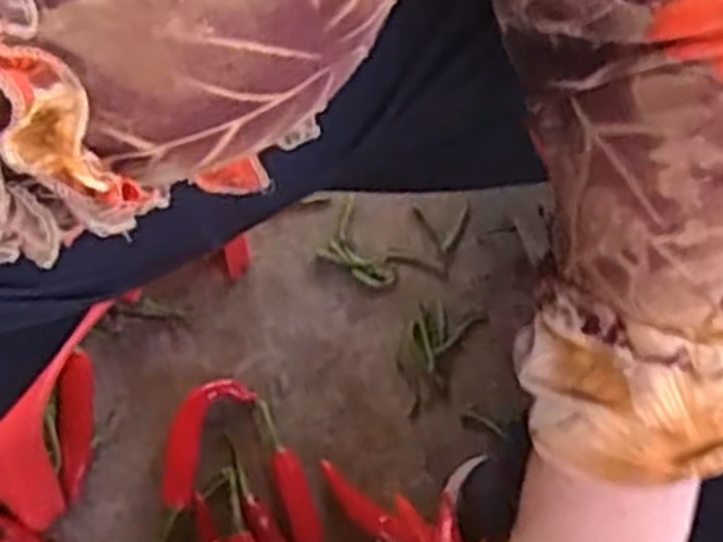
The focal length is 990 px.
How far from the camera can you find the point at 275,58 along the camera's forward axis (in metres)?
0.22

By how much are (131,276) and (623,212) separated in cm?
15.9

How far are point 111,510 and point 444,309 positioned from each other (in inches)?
9.57

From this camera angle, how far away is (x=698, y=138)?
0.940ft

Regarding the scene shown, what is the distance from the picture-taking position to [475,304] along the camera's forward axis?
2.160 ft

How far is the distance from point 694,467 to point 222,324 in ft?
1.19

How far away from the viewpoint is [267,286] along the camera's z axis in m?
0.65

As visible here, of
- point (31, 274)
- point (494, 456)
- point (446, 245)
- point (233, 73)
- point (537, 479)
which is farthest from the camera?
point (446, 245)

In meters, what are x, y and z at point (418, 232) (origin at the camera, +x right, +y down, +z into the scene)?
(0.039, -0.027, 0.680)

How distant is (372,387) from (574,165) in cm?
32.0

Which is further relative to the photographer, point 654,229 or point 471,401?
point 471,401

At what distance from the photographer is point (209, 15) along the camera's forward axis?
0.680 ft

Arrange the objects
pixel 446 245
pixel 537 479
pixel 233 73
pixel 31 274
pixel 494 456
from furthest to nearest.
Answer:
pixel 446 245
pixel 494 456
pixel 537 479
pixel 31 274
pixel 233 73

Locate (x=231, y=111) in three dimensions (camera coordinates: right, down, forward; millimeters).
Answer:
(-30, -37, 230)

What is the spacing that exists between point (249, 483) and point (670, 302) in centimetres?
33.7

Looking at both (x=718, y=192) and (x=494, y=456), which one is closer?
(x=718, y=192)

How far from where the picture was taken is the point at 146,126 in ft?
0.73

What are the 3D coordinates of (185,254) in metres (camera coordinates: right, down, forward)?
(-0.059, -0.006, 0.331)

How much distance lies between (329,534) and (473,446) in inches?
4.17

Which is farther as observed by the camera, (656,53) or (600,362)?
(600,362)

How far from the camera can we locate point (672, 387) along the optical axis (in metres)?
0.32

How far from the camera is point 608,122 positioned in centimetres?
30.6

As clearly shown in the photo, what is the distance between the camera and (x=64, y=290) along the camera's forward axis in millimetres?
321
